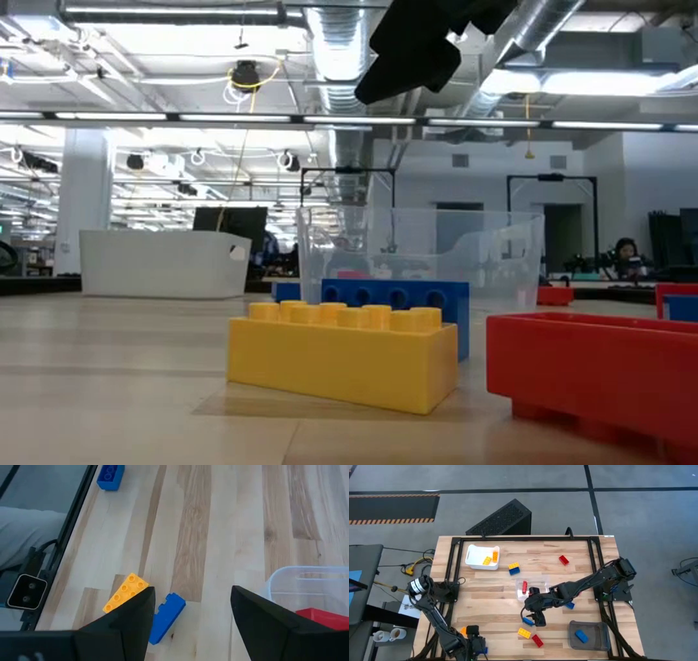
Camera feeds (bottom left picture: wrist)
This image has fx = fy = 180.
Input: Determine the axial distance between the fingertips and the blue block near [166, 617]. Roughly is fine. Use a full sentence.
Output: Projected onto the approach axis, the distance from the fingertips to the blue block near [166, 617] comes to 82 mm.
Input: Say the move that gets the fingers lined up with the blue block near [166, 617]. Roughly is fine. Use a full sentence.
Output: The in-plane displacement between the gripper axis and the blue block near [166, 617] amounts to 23 mm to the left and 80 mm down.
